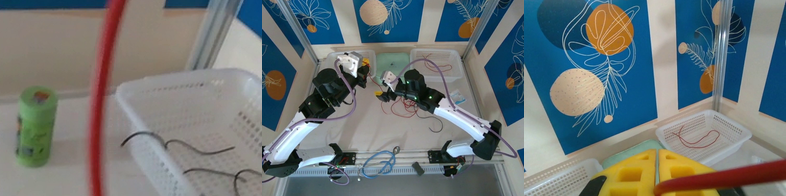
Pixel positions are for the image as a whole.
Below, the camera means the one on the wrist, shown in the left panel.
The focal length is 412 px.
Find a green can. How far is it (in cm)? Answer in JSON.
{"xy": [36, 125], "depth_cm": 52.6}
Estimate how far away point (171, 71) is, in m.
0.868
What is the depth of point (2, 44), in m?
0.673
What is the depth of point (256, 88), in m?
0.655
